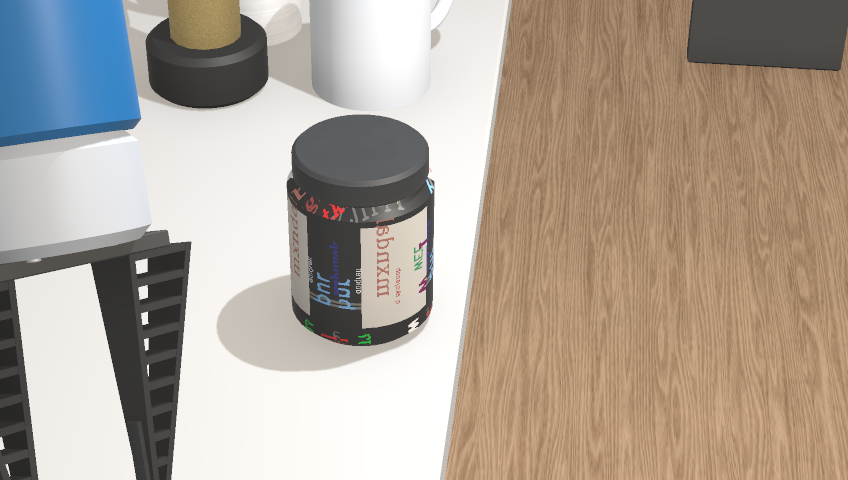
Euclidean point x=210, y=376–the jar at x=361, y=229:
10.7 cm
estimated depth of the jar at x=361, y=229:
78.4 cm
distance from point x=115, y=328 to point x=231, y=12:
46.4 cm
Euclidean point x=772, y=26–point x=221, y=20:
146.1 cm
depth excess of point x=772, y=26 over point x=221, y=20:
131.4 cm
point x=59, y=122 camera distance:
52.4 cm
